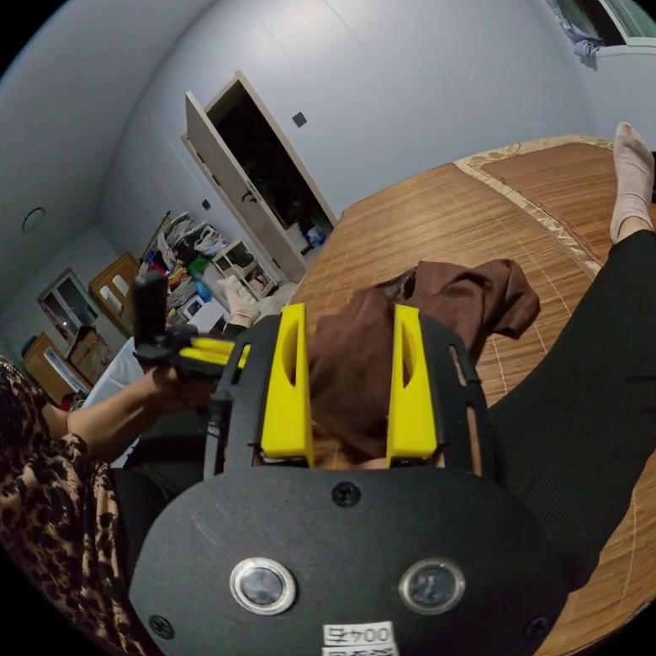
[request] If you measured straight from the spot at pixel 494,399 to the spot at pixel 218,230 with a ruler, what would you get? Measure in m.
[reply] ~3.61 m
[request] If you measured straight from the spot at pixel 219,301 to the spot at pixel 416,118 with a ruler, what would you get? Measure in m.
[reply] ~3.08 m
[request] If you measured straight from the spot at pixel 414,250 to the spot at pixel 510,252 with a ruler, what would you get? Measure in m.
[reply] ~0.31 m
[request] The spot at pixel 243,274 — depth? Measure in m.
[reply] ~2.98 m
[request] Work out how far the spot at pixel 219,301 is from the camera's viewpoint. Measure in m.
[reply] ~3.02 m
